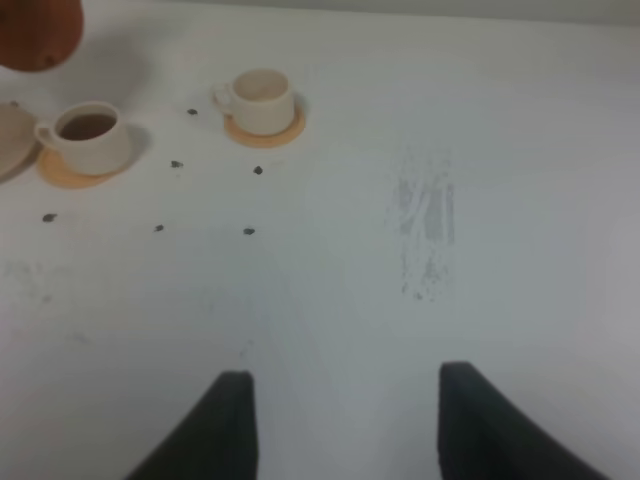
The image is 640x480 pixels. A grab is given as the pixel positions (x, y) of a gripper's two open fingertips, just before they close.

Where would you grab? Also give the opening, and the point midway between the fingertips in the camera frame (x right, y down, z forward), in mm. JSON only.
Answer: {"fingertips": [[218, 126], [309, 119]], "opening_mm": 80, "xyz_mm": [-46, -106, 528]}

